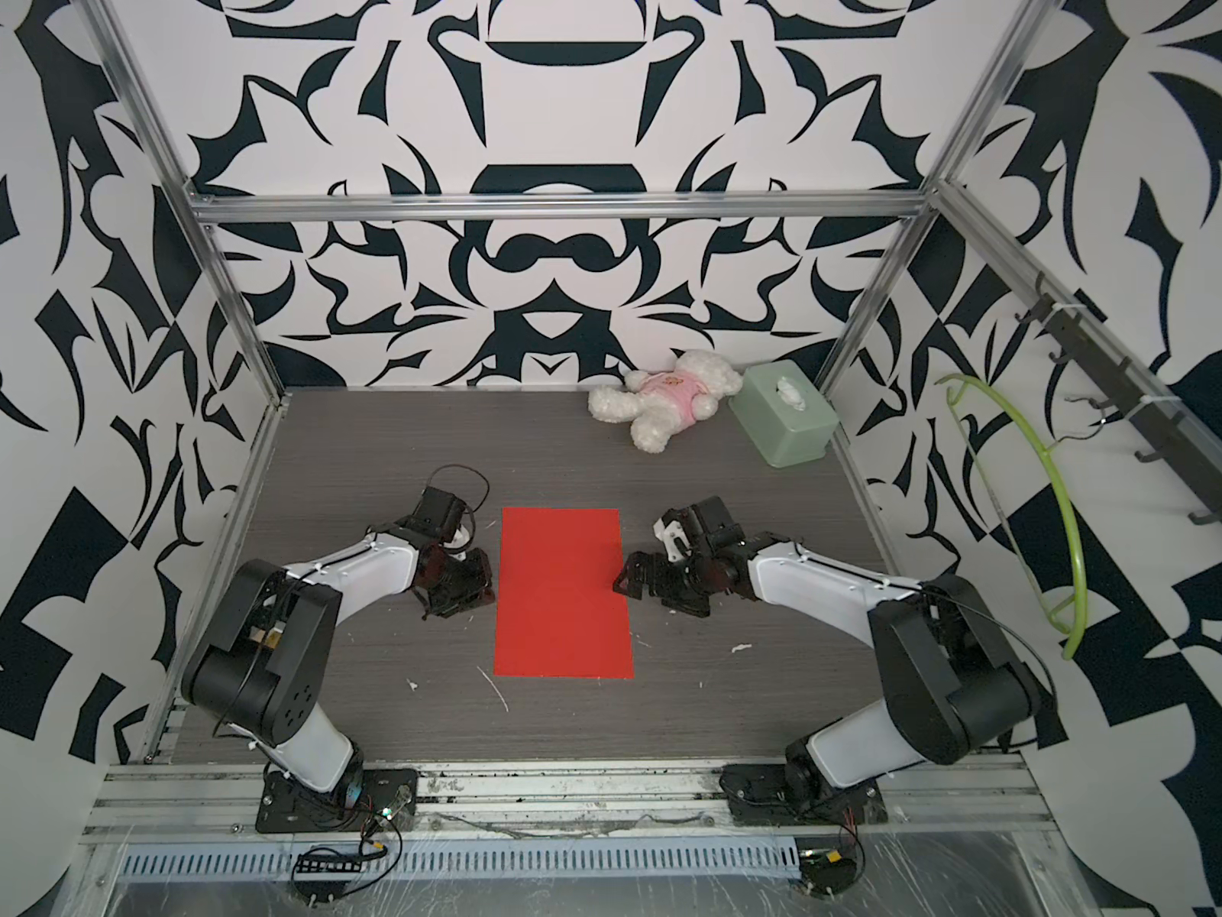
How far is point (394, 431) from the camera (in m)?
1.211
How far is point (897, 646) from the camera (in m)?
0.463
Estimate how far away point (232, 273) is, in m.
1.038
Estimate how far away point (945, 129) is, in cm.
86.8
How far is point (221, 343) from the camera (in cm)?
107.0
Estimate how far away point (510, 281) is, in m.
1.067
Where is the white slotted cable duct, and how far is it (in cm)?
(482, 860), 71.7 cm
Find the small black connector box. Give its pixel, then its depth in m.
(822, 868), 0.730 m
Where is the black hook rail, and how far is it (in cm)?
(1097, 367), 65.5 cm
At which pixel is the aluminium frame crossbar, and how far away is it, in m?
(897, 204), 0.945 m
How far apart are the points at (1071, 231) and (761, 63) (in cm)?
44.5
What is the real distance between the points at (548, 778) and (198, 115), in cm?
105.8
